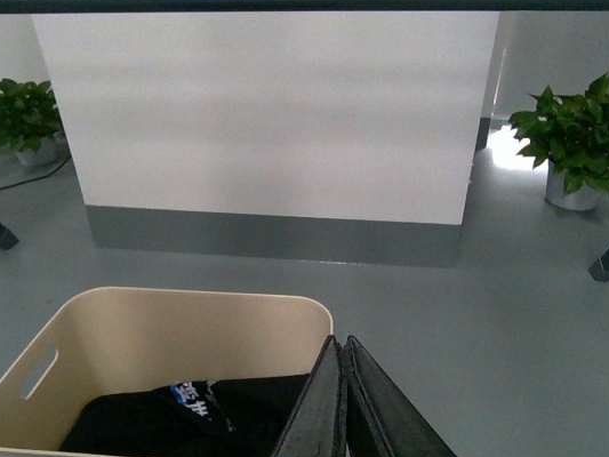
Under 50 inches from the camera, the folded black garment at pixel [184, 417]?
yes
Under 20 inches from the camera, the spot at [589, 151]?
no
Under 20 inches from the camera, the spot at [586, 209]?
no
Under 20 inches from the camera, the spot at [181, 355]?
no
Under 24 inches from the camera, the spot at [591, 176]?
no
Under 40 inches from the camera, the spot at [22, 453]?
yes
